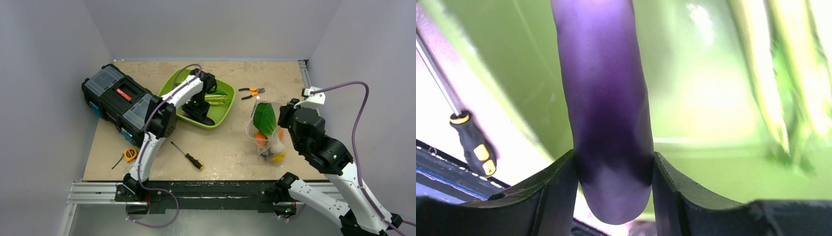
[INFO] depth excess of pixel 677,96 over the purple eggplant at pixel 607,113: 3 in
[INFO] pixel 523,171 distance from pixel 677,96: 10 in
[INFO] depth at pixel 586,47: 4 in
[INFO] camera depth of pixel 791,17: 4 in
